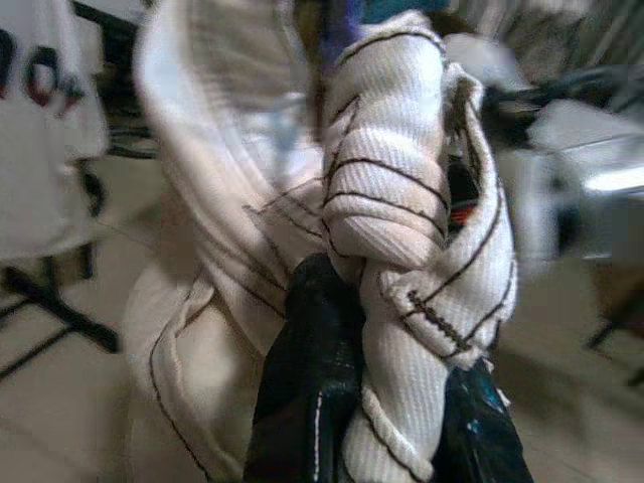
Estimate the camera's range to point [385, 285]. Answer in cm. 6.0 cm
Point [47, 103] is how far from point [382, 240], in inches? 30.8 in
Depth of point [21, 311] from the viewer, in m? 0.919 m
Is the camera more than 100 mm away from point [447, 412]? No
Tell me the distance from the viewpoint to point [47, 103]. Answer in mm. 652 mm
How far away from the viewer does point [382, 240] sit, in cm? 6.1 cm
